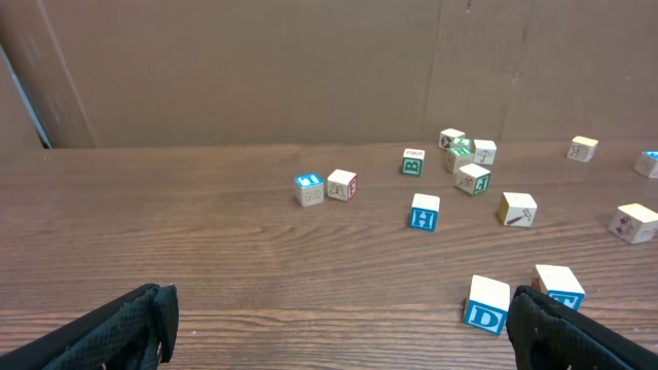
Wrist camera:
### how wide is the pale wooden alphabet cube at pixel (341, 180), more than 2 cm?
Yes

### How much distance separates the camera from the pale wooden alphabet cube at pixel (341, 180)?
Approx. 44.0 cm

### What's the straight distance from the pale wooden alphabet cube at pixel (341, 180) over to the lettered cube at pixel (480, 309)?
Approx. 23.0 cm

